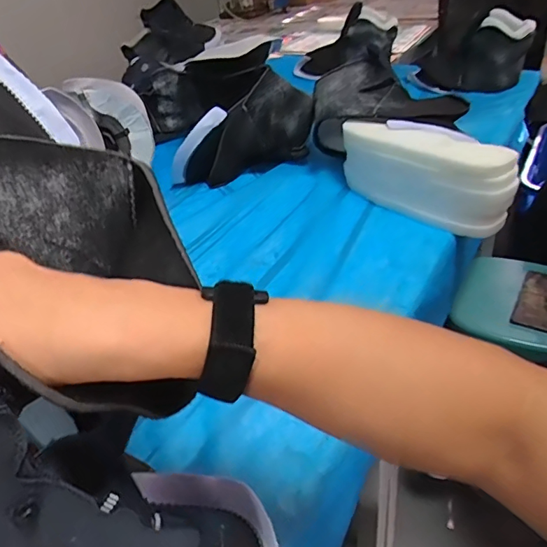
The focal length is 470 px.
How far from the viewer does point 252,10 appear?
2429 mm

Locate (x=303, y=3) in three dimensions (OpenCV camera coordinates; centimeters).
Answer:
(16.1, -143.0, 251.0)

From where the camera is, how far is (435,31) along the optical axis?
167.3 cm

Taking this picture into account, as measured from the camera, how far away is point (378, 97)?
0.759m

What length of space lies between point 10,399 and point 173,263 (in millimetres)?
104

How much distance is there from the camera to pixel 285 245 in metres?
0.697

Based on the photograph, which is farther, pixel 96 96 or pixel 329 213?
pixel 96 96

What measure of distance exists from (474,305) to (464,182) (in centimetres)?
39.3

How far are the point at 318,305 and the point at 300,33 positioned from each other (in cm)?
186.7

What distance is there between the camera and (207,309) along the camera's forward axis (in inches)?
9.23

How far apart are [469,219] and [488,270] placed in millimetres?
420

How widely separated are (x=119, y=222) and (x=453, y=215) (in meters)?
0.503

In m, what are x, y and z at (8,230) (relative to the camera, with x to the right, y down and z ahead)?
(-0.157, -0.026, 0.281)

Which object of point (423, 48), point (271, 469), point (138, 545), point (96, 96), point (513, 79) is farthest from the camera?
point (423, 48)

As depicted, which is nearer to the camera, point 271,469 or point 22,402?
point 22,402

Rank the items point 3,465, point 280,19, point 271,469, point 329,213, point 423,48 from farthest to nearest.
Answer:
point 280,19 > point 423,48 > point 329,213 > point 271,469 > point 3,465

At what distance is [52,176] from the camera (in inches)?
11.46

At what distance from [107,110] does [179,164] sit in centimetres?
16.0

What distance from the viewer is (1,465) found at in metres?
0.211

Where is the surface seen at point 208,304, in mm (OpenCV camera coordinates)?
(-33, 16, 237)

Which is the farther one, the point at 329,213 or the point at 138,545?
the point at 329,213

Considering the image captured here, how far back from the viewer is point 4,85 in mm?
452

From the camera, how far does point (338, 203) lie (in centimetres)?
76.2
